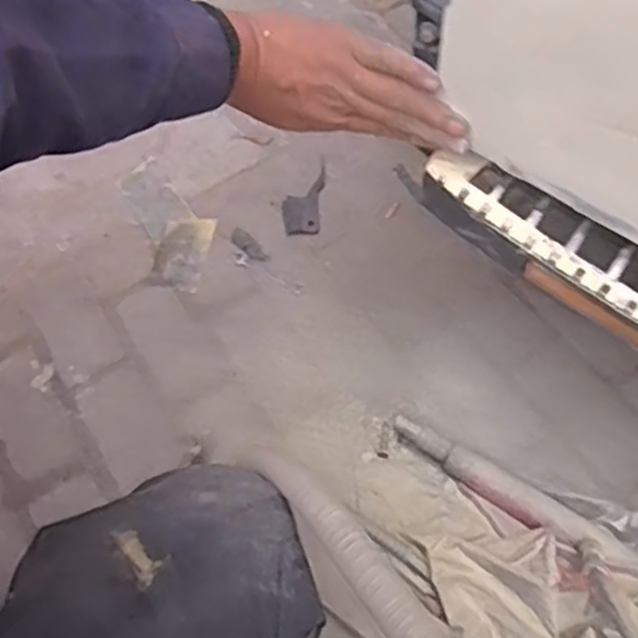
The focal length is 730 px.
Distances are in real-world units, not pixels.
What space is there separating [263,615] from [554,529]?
401 millimetres

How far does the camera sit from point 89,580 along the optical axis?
0.57m

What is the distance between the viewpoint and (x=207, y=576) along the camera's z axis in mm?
580

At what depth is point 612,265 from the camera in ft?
1.79

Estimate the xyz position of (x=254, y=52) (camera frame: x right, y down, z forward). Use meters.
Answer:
(-0.045, -0.188, 0.491)

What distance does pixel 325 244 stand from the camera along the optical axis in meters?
1.10

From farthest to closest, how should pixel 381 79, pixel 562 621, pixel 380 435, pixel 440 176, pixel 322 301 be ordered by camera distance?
pixel 322 301 > pixel 380 435 > pixel 562 621 > pixel 440 176 > pixel 381 79

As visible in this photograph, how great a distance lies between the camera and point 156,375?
39.40 inches

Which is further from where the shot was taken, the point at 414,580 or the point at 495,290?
the point at 495,290

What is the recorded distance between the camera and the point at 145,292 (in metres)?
1.06

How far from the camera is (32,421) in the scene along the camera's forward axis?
0.98m

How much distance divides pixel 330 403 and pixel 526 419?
0.834 feet

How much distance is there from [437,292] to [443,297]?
0.01 meters

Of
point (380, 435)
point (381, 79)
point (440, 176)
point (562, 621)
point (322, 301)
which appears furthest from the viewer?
point (322, 301)

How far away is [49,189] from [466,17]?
828mm

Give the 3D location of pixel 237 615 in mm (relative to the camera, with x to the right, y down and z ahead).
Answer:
(-59, 211, 573)

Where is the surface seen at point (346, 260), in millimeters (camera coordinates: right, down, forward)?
(42, -91, 1090)

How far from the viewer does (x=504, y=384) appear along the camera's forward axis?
0.99 metres

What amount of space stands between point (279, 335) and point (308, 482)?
0.41 metres

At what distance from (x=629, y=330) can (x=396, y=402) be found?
0.46 meters

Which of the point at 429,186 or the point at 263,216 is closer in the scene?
the point at 429,186

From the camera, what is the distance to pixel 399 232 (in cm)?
110.6

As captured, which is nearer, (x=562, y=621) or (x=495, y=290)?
(x=562, y=621)
